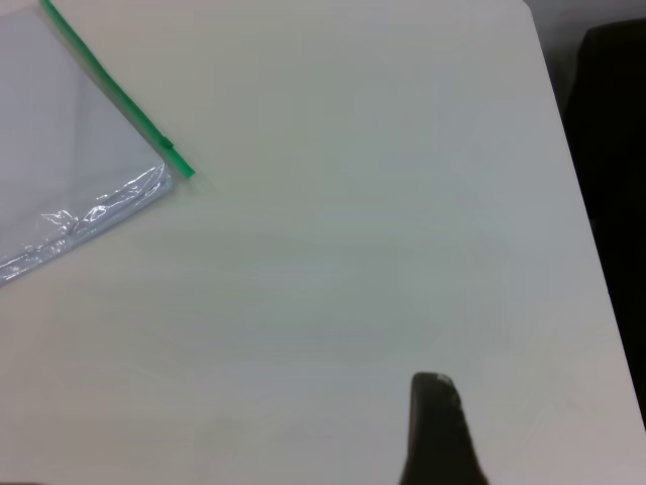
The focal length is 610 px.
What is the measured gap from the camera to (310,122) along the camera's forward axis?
0.60 meters

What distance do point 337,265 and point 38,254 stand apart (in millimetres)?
248

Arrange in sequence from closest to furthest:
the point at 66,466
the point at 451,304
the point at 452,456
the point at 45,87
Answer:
the point at 452,456
the point at 66,466
the point at 451,304
the point at 45,87

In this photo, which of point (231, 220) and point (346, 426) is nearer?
point (346, 426)

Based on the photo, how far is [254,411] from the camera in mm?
456

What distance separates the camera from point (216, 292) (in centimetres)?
50.3

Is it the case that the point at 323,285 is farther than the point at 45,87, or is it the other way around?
the point at 45,87

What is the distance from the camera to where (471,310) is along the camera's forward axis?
505 mm

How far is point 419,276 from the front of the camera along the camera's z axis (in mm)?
519

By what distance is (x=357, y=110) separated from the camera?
23.99 inches

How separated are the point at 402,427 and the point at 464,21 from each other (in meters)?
0.46

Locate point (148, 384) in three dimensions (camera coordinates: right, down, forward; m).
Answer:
(-0.126, 0.102, 0.462)

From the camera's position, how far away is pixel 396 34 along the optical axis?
0.67 m

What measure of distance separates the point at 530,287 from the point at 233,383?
257mm

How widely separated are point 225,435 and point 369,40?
43.5 centimetres

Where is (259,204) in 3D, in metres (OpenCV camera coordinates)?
(-0.052, -0.039, 0.548)

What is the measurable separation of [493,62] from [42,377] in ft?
1.71

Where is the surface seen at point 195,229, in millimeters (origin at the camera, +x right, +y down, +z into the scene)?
(-106, -16, 532)

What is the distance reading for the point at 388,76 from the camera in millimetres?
635

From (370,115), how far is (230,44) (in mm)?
171

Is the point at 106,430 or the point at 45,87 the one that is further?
the point at 45,87

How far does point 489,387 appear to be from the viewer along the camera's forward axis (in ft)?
1.55

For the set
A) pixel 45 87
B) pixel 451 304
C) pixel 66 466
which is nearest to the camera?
pixel 66 466
